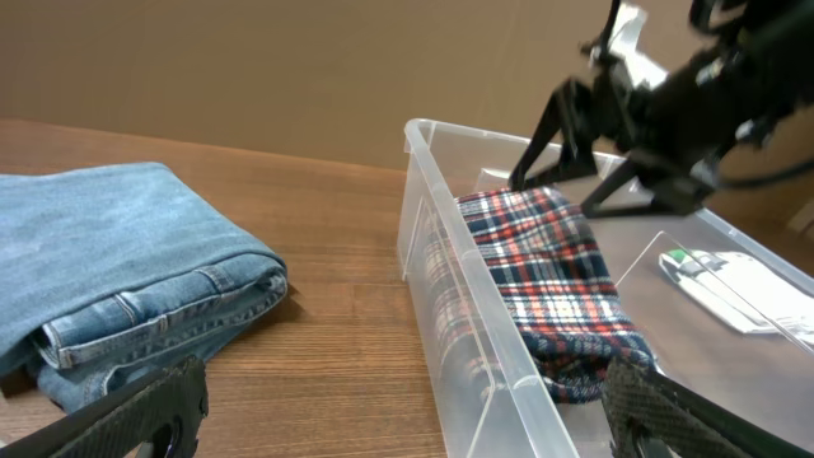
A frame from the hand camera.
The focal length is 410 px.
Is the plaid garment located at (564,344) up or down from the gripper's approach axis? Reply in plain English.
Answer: It's down.
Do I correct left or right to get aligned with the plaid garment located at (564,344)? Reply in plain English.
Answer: Right, that's it.
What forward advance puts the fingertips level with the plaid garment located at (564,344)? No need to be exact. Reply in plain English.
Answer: The plaid garment located at (564,344): 0.15m.
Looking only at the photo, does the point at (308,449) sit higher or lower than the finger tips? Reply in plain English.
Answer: The point at (308,449) is lower in the photo.
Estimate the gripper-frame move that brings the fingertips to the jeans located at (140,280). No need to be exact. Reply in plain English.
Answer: Move the gripper 0.17m left, 0.07m down and 0.15m forward.
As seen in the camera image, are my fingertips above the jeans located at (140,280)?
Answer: No.
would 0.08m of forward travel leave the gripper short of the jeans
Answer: yes
